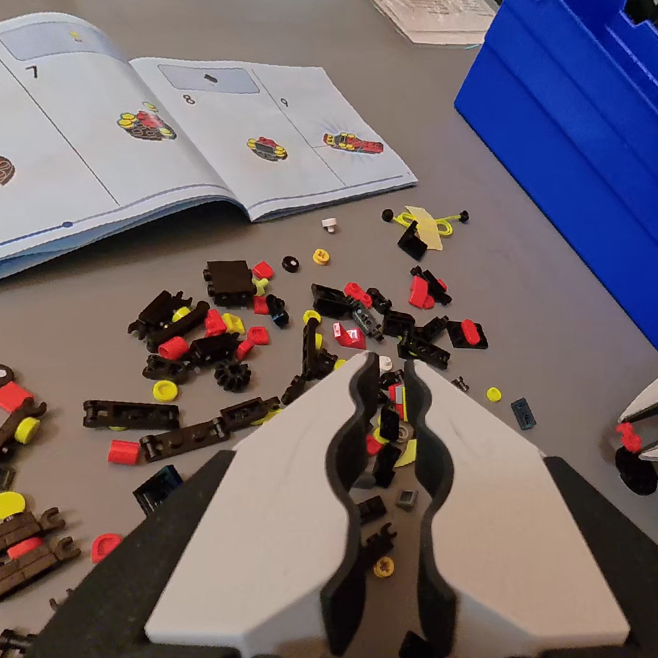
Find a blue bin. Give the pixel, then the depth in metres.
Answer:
[638, 177], 0.336 metres

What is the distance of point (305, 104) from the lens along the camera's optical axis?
0.34m

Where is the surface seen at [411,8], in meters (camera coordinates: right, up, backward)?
(0.086, 0.289, -0.503)

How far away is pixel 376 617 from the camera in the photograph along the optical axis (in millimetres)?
165

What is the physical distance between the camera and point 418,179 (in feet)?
1.14

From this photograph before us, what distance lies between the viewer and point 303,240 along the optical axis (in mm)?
267

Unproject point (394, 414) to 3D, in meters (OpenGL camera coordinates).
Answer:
(0.031, -0.039, -0.213)

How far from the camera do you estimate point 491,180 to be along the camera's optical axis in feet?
1.28

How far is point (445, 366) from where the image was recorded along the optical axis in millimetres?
246

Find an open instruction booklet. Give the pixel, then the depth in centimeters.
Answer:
(68,152), 21.5 centimeters

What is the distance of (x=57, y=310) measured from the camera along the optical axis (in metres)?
0.19

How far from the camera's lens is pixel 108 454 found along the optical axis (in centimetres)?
16.9
